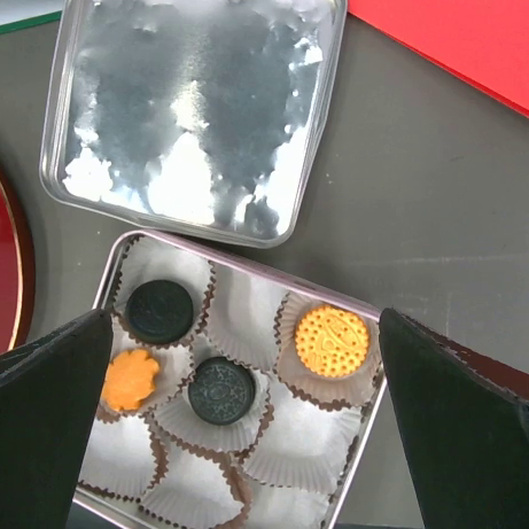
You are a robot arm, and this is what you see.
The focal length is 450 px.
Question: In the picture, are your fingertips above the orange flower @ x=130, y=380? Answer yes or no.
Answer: Yes.

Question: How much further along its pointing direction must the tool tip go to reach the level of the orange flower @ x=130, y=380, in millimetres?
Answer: The orange flower @ x=130, y=380: 53 mm.

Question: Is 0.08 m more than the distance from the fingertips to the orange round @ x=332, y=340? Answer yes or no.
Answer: no

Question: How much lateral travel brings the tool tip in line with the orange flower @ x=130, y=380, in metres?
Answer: That's 0.082 m to the left.

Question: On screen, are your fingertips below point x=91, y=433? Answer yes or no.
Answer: No.

